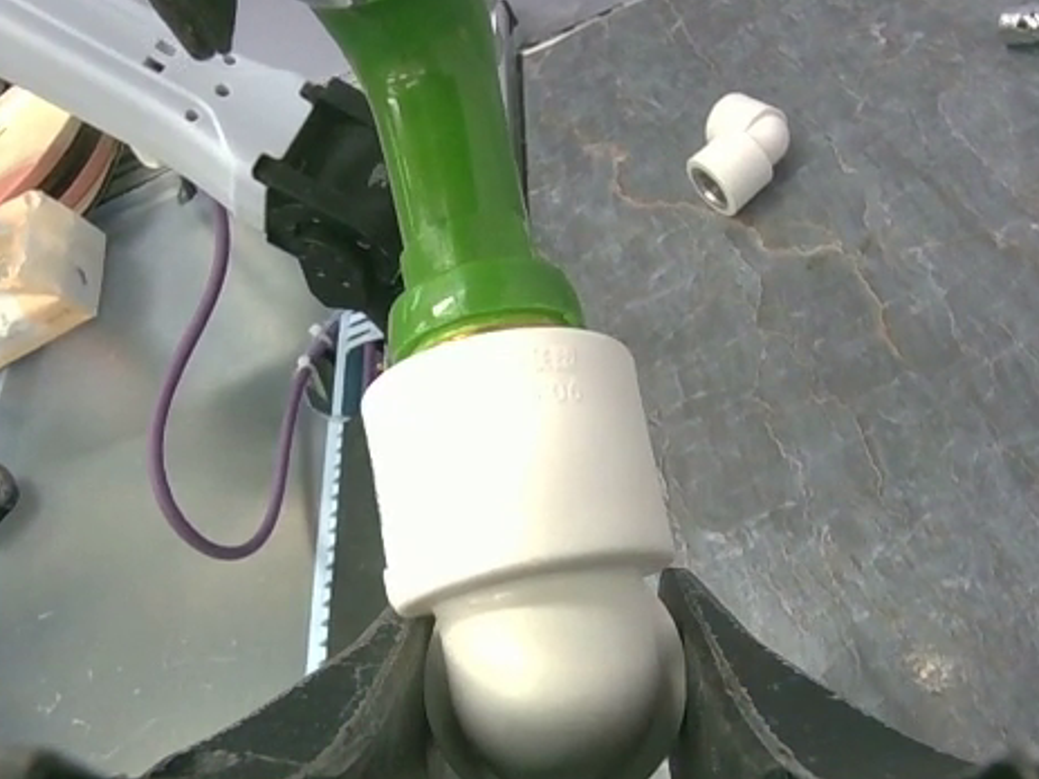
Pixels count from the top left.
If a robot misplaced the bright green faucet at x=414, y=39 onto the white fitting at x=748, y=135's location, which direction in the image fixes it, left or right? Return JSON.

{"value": "left"}

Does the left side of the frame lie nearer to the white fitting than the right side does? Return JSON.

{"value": "no"}

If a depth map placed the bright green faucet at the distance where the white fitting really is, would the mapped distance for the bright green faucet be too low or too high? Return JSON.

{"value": "too high"}

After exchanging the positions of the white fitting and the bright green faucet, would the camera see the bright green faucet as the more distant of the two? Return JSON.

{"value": "yes"}

